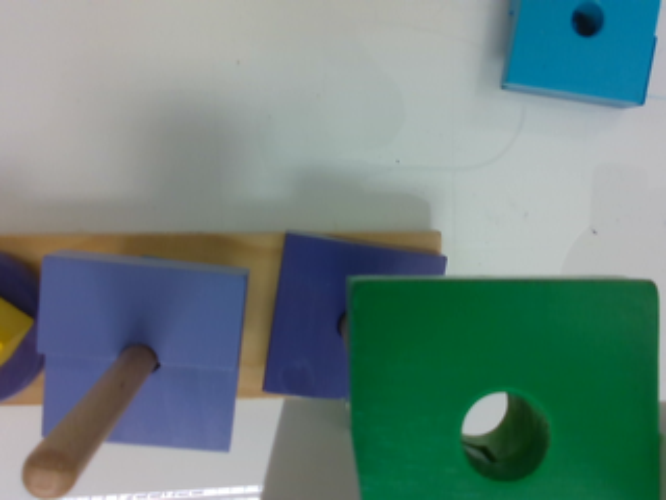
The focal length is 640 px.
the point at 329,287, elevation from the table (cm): 3.3
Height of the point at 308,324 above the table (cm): 3.2
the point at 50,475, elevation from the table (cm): 18.1
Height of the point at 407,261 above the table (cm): 3.5
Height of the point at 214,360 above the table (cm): 8.5
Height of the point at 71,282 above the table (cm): 8.8
